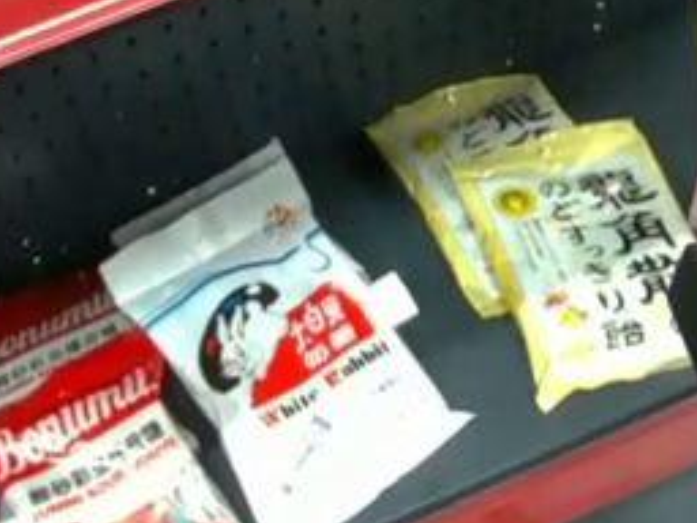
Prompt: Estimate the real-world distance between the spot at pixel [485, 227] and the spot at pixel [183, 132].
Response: 212 mm.

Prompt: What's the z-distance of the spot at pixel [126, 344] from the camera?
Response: 536 mm.

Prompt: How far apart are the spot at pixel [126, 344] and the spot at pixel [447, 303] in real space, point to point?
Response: 204 mm.

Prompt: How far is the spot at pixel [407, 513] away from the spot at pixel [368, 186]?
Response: 245 mm.

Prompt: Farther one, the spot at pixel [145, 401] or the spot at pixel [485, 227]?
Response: The spot at pixel [485, 227].

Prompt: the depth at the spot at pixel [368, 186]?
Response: 650 mm.

